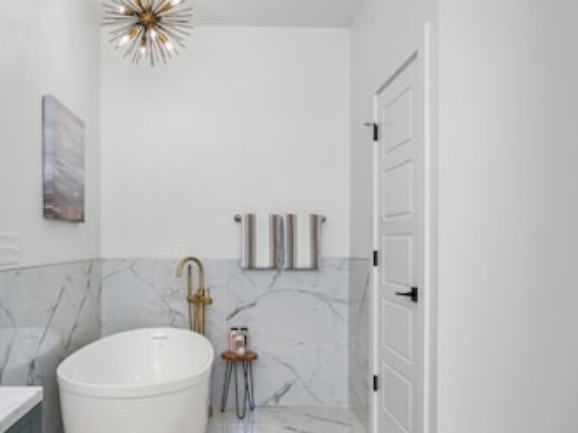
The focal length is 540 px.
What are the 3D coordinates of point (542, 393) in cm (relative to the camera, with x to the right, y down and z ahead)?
(101, 72, 227)

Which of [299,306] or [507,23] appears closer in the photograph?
[507,23]

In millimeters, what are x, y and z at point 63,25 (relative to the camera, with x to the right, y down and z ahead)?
(-1226, -1034, 2846)

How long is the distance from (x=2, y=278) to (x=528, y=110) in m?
2.19

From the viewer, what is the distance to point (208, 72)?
375cm

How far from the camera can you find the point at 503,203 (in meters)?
2.28

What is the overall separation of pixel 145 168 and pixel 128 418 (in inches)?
79.9

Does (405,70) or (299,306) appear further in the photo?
(299,306)

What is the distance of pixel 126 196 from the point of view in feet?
12.0

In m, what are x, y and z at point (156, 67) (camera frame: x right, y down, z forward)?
(-0.93, -1.03, 3.70)

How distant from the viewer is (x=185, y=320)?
143 inches

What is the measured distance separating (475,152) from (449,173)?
136 mm

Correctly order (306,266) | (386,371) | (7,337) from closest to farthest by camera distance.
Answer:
1. (7,337)
2. (386,371)
3. (306,266)

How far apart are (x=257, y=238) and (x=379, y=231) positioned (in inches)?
33.8

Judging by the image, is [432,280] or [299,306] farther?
[299,306]

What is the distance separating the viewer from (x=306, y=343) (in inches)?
146

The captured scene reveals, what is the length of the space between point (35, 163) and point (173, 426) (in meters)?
1.34

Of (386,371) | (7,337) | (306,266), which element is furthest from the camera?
(306,266)

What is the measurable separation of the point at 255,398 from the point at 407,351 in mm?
1417

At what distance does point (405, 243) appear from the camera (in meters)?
2.72

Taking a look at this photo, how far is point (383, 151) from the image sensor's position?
3.13m

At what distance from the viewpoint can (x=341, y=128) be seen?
3.86 meters

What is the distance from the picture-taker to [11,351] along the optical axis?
204cm
